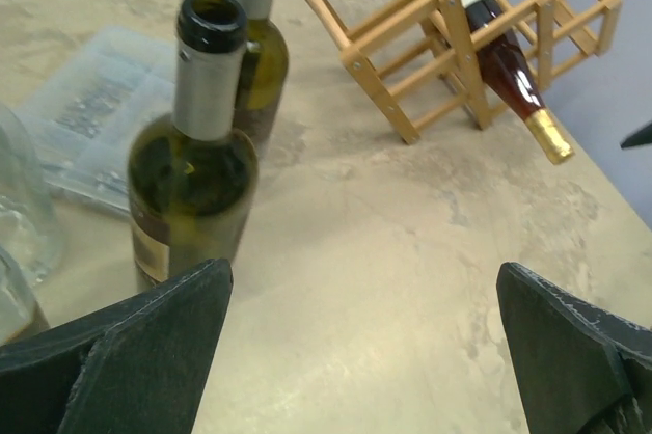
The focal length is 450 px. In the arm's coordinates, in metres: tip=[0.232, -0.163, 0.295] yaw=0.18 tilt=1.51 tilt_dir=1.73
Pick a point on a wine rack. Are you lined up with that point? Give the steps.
Wine rack: pixel (427, 7)
Where the gripper would land if lowered vertically: (243, 429)
Error right in the image ≈ 0.074 m
Error up in the image ≈ 0.317 m
Image right, in the arm's axes = (cos(yaw), sin(yaw)) = (cos(0.18), sin(0.18)) = (0.984, 0.179)
Image up, in the arm's axes = (-sin(yaw), cos(yaw)) = (-0.179, 0.984)
Move = error right × image right + error up × image up = 0.074 × (0.984, 0.179) + 0.317 × (-0.179, 0.984) = (0.016, 0.325) m
Goal = tip + move = (0.232, -0.163) + (0.016, 0.325) = (0.248, 0.162) m
Distance to move = √(0.016² + 0.325²) = 0.325 m
Lined up (within 0.02 m)? 0.325 ≥ 0.02, so no
